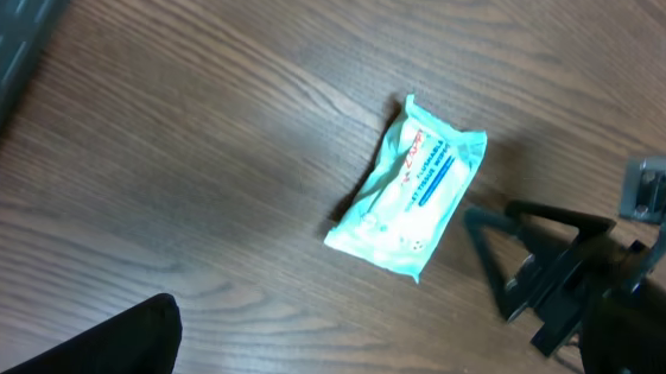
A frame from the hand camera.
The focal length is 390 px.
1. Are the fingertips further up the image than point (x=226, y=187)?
no
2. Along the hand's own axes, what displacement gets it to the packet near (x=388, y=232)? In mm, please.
right 10, down 82 and forward 161
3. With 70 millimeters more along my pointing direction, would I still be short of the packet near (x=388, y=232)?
yes
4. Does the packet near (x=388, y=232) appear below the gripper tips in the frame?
no
